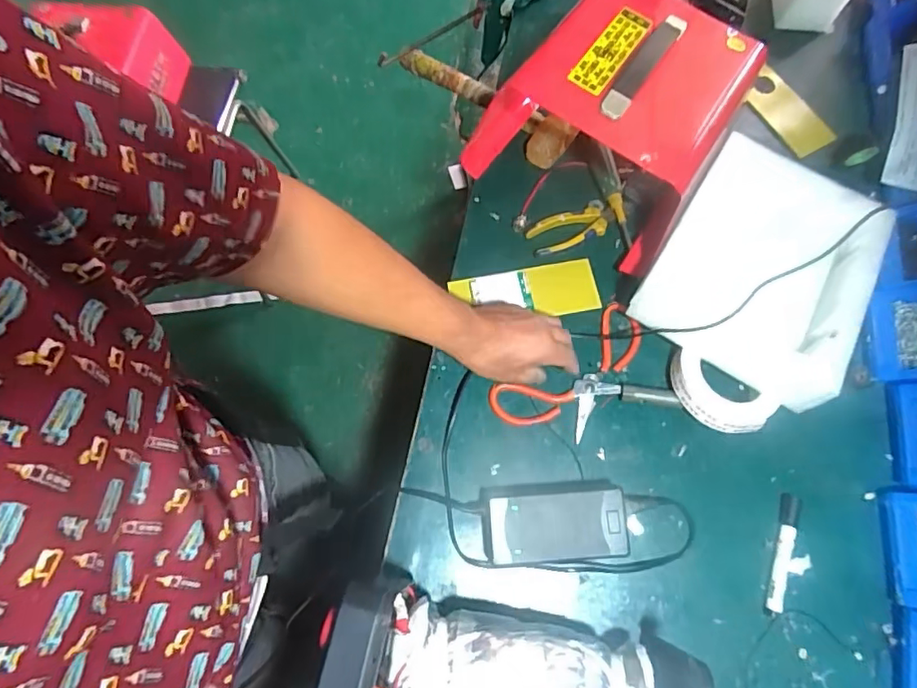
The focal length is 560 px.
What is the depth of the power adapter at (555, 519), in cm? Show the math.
Edge pixels: (481, 528), (627, 520)
True span ≈ 15.8 cm
Span in the image = sqrt((627 - 481)^2 + (528 - 520)^2) = 146 px
Distance = focal length * true span / span in the image = 560 * 15.8 / 146 = 60.6 cm
